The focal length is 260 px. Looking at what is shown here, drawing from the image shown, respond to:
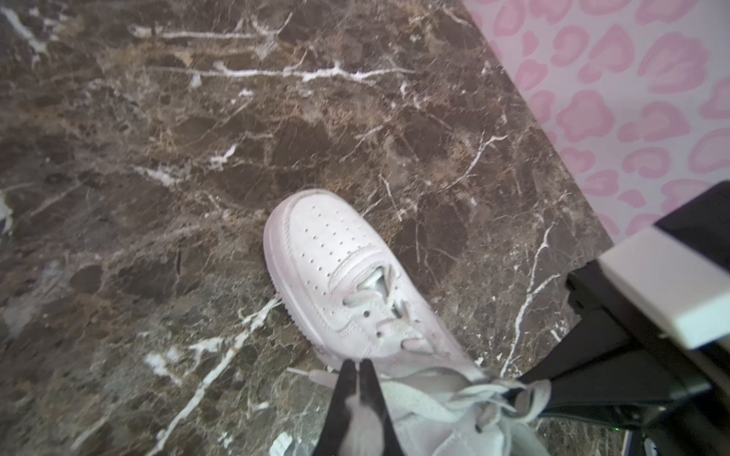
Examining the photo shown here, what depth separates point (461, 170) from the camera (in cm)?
35.5

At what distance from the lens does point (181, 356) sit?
0.567 ft

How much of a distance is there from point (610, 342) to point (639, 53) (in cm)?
53.7

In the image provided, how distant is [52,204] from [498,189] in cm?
46.6

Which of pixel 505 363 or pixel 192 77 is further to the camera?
pixel 505 363

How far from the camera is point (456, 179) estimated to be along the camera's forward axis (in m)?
0.345

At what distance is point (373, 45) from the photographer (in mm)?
351

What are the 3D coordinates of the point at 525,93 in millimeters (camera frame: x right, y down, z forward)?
(365, -268, 544)

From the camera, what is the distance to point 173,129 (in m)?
0.212

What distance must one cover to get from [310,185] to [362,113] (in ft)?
0.388

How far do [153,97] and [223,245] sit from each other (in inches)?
5.15

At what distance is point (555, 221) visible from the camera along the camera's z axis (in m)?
0.422

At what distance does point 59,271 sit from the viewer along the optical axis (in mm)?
160

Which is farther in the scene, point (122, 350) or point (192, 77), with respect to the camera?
point (192, 77)

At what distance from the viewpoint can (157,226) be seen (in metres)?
0.188

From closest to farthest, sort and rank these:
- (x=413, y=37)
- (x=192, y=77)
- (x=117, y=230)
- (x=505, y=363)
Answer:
(x=117, y=230)
(x=192, y=77)
(x=505, y=363)
(x=413, y=37)

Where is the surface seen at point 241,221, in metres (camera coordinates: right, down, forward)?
(-0.094, -0.004, 0.214)
